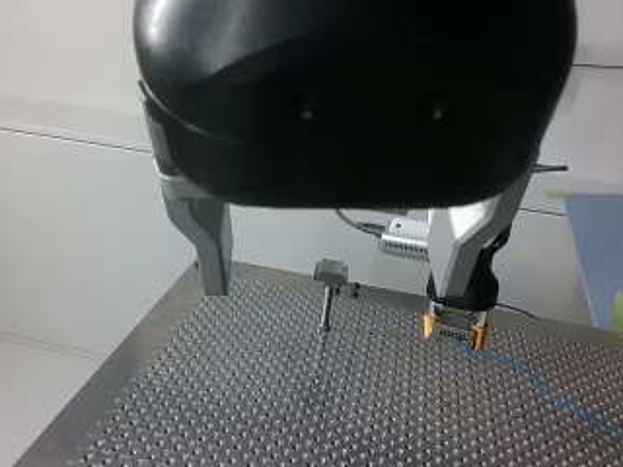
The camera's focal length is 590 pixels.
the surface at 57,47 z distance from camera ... 167.7 centimeters
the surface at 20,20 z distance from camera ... 166.4 centimeters
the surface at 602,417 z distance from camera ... 74.7 centimeters
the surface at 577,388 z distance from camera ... 80.0 centimeters
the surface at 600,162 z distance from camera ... 149.8 centimeters
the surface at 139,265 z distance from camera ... 162.1 centimeters
